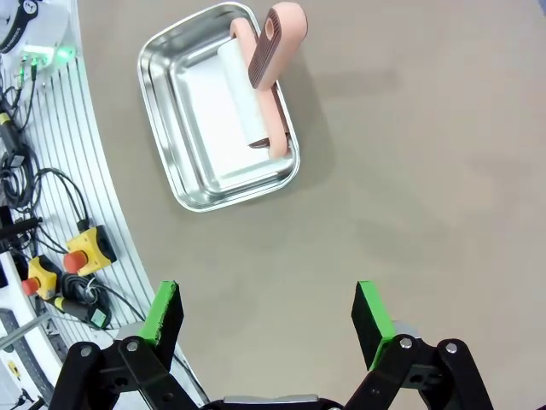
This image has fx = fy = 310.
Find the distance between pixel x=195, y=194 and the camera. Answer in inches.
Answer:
12.0 inches.
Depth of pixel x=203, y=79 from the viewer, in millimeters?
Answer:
314 millimeters.
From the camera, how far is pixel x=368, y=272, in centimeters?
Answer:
32.1 centimeters.
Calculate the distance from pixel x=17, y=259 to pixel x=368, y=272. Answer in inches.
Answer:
33.7 inches.
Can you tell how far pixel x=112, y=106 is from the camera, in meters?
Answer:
0.343 meters.
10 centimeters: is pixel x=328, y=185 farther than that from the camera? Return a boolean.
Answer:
True
